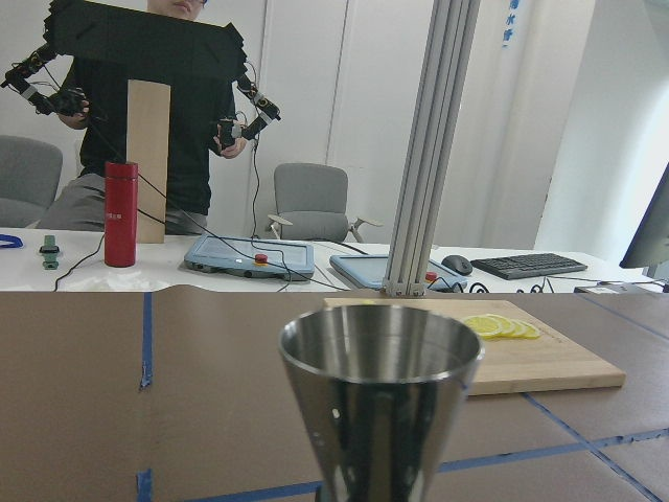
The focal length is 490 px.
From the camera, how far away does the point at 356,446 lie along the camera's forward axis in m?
0.103

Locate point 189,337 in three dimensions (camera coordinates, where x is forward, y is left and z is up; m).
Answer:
(0.573, 0.171, -0.098)

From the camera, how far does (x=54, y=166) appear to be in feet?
6.153

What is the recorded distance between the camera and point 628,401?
570 millimetres

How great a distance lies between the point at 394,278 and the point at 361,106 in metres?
2.092

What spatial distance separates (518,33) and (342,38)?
35.81 inches

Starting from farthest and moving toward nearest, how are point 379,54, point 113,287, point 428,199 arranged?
point 379,54 > point 113,287 > point 428,199

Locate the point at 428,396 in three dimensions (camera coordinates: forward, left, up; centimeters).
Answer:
(10.0, -1.9, -2.9)

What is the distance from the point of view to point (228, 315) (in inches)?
25.38

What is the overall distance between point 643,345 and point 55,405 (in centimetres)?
79.3

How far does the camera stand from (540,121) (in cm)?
247.1

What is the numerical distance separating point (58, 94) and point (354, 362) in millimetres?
1409

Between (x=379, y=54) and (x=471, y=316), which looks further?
(x=379, y=54)

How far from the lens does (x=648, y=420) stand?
532mm

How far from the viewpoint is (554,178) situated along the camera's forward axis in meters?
2.438

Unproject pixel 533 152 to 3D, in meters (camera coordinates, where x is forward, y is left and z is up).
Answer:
(2.512, -1.026, 0.525)

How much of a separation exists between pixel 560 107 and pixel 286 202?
4.671ft

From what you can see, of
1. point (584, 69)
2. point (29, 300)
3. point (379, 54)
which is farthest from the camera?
point (379, 54)

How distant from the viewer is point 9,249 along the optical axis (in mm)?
1064

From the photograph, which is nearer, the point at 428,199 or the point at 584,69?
the point at 428,199

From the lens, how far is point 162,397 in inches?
17.80

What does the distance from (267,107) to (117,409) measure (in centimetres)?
97.9

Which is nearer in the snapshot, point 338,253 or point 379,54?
point 338,253
